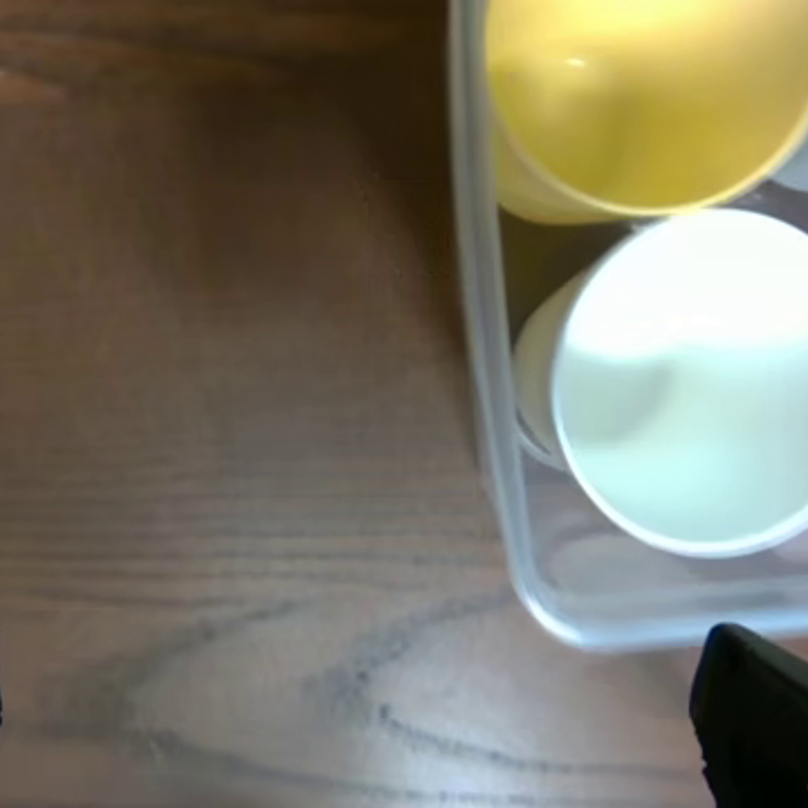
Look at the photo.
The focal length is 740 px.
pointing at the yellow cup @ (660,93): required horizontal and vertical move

Move 3.7 inches right and 2.5 inches up to align with the yellow cup @ (660,93).

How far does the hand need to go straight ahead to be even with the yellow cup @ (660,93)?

Close to 6.1 inches.

